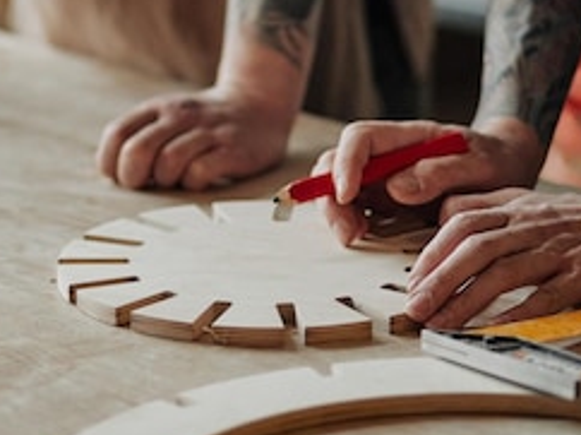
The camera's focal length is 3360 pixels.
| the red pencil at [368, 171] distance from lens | 1.99 m |
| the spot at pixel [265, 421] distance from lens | 1.71 m |
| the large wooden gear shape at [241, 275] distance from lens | 1.92 m |
